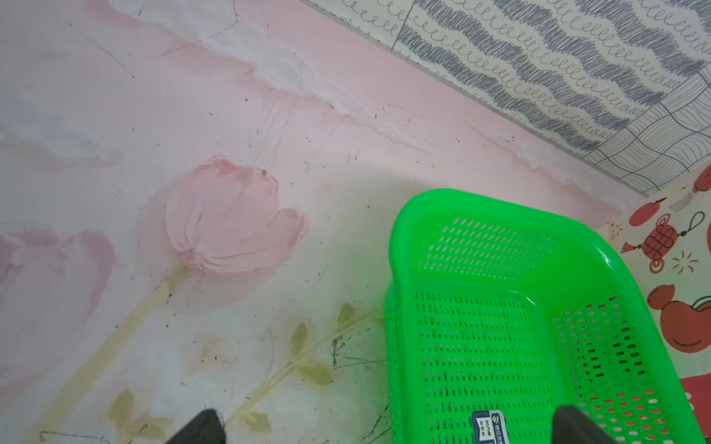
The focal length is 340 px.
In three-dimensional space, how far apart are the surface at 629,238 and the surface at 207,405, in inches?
roughly 17.5 inches

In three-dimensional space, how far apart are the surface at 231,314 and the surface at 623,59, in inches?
roughly 23.9 inches

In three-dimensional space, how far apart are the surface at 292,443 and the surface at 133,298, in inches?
roughly 5.7 inches

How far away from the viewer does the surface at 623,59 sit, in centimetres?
47.6 centimetres.

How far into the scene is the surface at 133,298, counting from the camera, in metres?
Around 0.254 metres.

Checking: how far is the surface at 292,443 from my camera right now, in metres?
Estimated at 0.240 metres.

